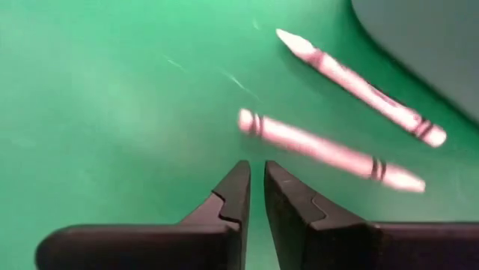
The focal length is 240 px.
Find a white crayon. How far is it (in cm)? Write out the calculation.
Position in the image: (405, 116)
Edge pixels: (277, 33), (443, 141)
Span in the image = sqrt((443 - 277)^2 + (141 - 33)^2) = 198 px
Physical span: about 9.9 cm
Distance = focal length * physical span / span in the image = 240 * 9.9 / 198 = 12.0 cm
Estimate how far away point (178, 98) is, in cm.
13.1
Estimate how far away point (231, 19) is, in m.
0.134
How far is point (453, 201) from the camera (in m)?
0.117
